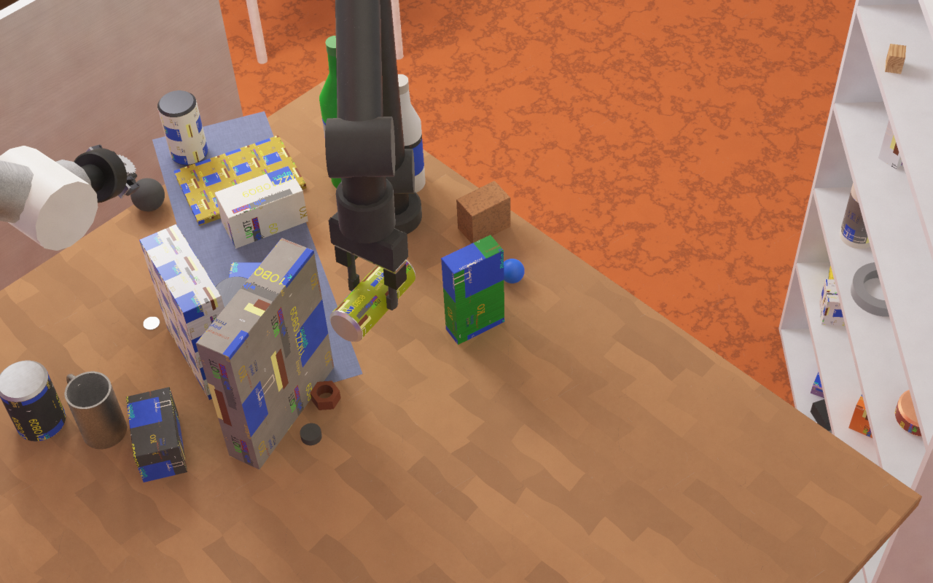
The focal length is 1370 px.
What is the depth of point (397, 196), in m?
2.23
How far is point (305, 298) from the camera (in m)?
1.92
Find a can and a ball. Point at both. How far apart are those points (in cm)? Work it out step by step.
Can: at (182, 127), depth ≈ 232.4 cm
Ball: at (513, 270), depth ≈ 217.2 cm
Difference across the image ≈ 61.0 cm
Depth difference = 232.4 − 217.2 = 15.2 cm
Total distance = √(difference across the image² + depth difference²) = √(61.0² + 15.2²) = 62.9 cm
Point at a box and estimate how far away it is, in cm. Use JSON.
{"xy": [182, 293], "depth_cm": 193.1}
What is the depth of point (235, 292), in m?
2.04
